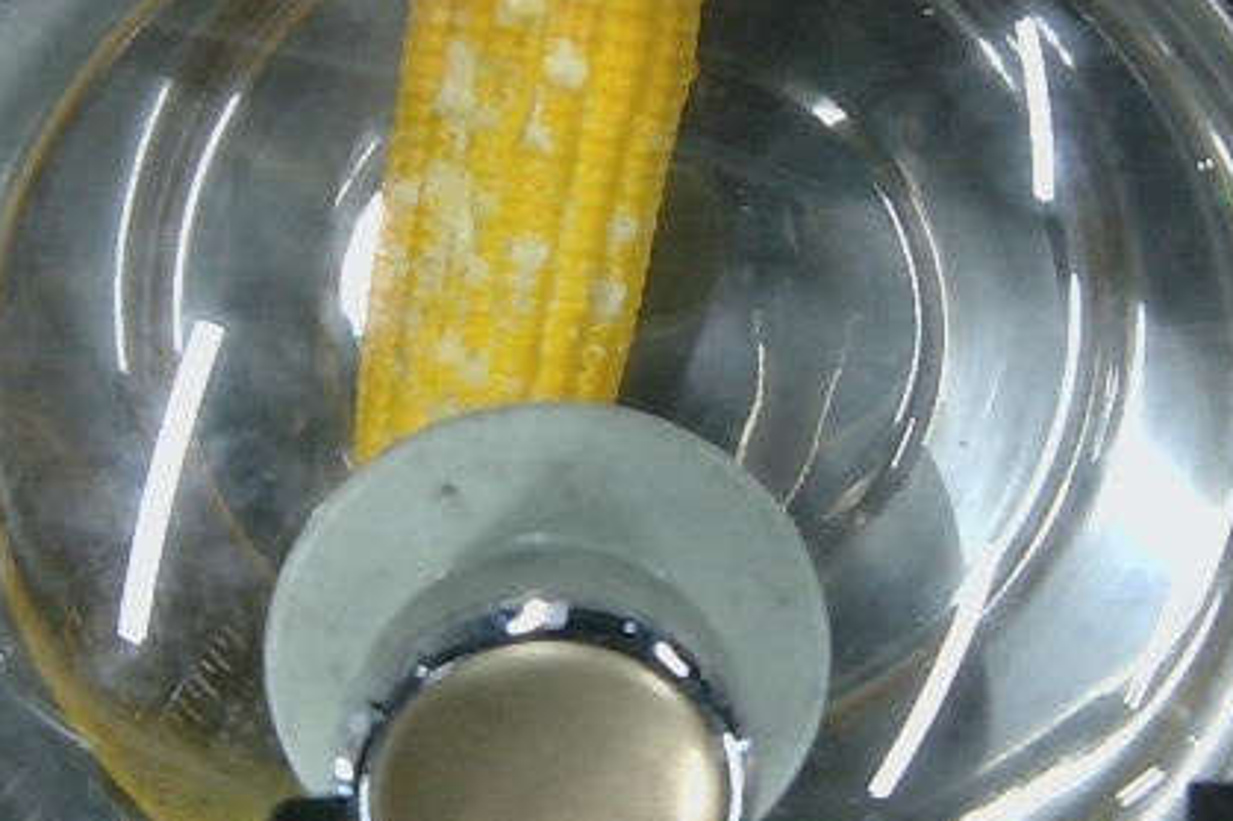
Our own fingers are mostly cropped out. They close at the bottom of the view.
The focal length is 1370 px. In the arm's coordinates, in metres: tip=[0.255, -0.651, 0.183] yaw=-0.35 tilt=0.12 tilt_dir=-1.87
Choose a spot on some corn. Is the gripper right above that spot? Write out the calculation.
Corn: at (551, 30)
Going straight down, the gripper lands at: (760, 816)
Gap right in the image ≈ -0.027 m
Gap up in the image ≈ 0.088 m
Image right, in the arm's axes = (cos(yaw), sin(yaw)) = (cos(-0.35), sin(-0.35)) = (0.939, -0.343)
Image up, in the arm's axes = (-sin(yaw), cos(yaw)) = (0.343, 0.939)
Move = gap right × image right + gap up × image up = -0.027 × (0.939, -0.343) + 0.088 × (0.343, 0.939) = (0.005, 0.092) m
New position = tip + move = (0.255, -0.651) + (0.005, 0.092) = (0.260, -0.559) m
Length of the move = √(0.005² + 0.092²) = 0.092 m
Lined up (within 0.02 m)? 0.092 ≥ 0.02, so no
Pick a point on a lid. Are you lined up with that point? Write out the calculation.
Lid: at (1022, 286)
Going straight down, the gripper lands at: (760, 816)
Gap right in the image ≈ 0.060 m
Gap up in the image ≈ 0.038 m
Image right, in the arm's axes = (cos(yaw), sin(yaw)) = (cos(-0.35), sin(-0.35)) = (0.939, -0.343)
Image up, in the arm's axes = (-sin(yaw), cos(yaw)) = (0.343, 0.939)
Move = gap right × image right + gap up × image up = 0.060 × (0.939, -0.343) + 0.038 × (0.343, 0.939) = (0.069, 0.015) m
New position = tip + move = (0.255, -0.651) + (0.069, 0.015) = (0.324, -0.636) m
Length of the move = √(0.069² + 0.015²) = 0.071 m
Lined up (within 0.02 m)? 0.071 ≥ 0.02, so no
